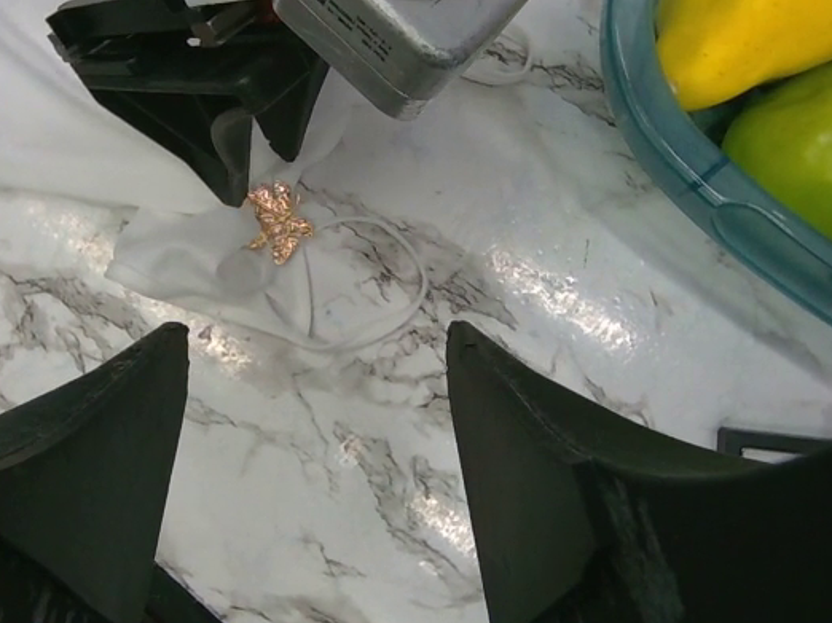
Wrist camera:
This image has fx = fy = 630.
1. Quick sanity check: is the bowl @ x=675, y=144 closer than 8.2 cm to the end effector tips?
Nope
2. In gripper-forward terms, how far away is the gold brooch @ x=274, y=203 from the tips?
Roughly 13.8 cm
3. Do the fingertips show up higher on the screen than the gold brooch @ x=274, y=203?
Nope
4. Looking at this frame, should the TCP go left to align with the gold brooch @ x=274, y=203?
Yep
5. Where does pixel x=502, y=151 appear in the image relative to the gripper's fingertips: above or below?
Above
